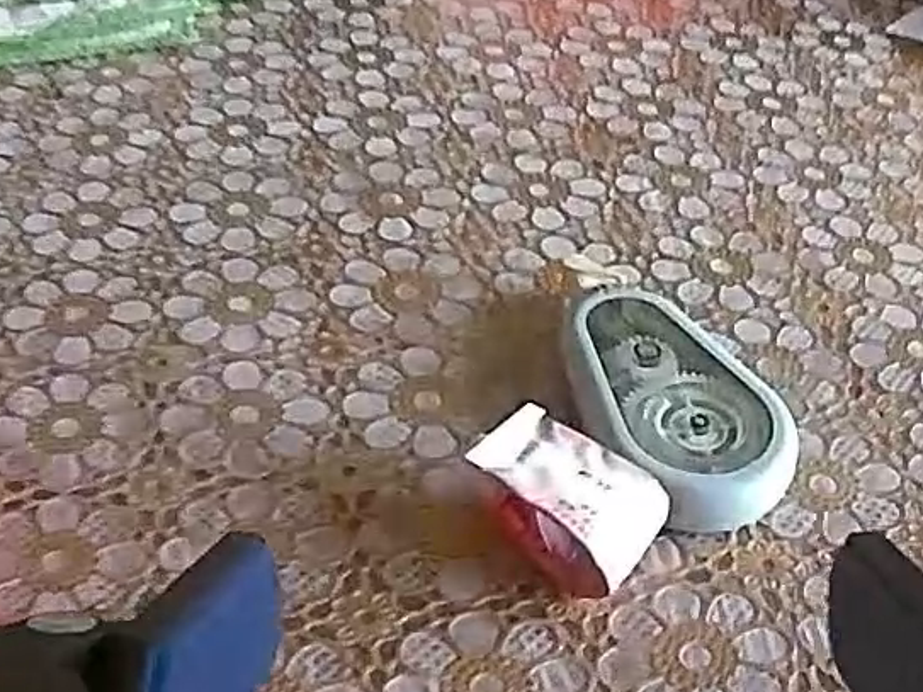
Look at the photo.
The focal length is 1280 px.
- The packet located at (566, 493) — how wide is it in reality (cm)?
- 3.1 cm
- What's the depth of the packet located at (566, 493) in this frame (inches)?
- 11.2 in
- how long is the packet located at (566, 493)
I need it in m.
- 0.046 m
